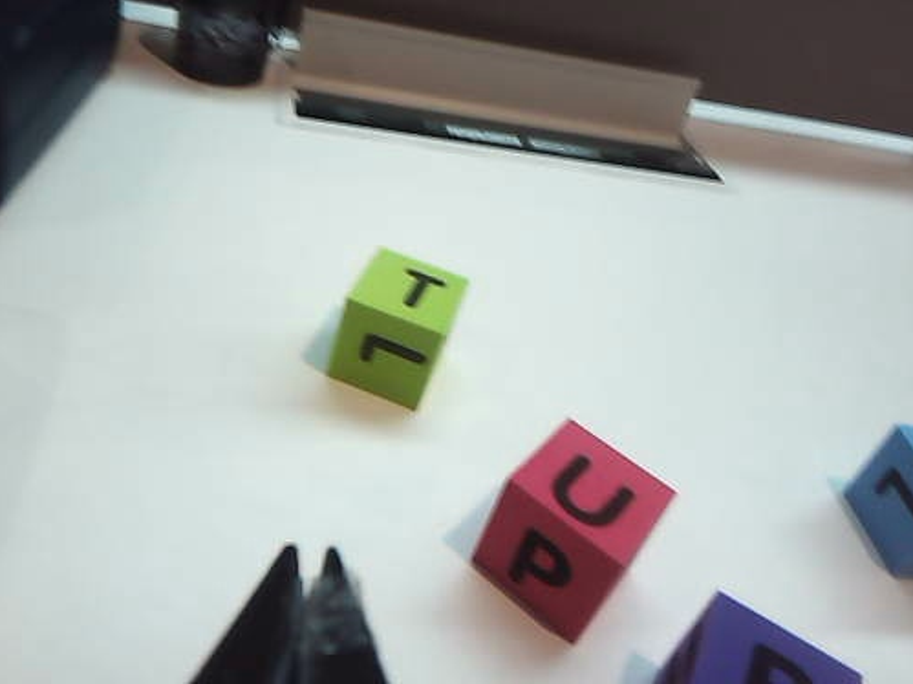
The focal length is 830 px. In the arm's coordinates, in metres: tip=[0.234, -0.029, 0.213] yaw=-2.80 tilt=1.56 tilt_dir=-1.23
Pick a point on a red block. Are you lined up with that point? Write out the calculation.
Red block: at (575, 527)
Where the gripper would land, going straight down: below the picture
Gap right in the picture ~ 0.102 m
Gap up in the picture ~ 0.149 m
Picture right, in the arm's axes = (cos(yaw), sin(yaw)) = (cos(-2.80), sin(-2.80)) = (-0.942, -0.335)
Picture up, in the arm's axes = (-sin(yaw), cos(yaw)) = (0.335, -0.942)
Move = gap right * picture right + gap up * picture up = 0.102 * (-0.942, -0.335) + 0.149 * (0.335, -0.942) = (-0.046, -0.175) m
Goal = tip + move = (0.234, -0.029) + (-0.046, -0.175) = (0.188, -0.204) m
Length of the move = sqrt((-0.046)**2 + (-0.175)**2) = 0.181 m
Lined up (within 0.02 m)? 0.181 >= 0.02, so no
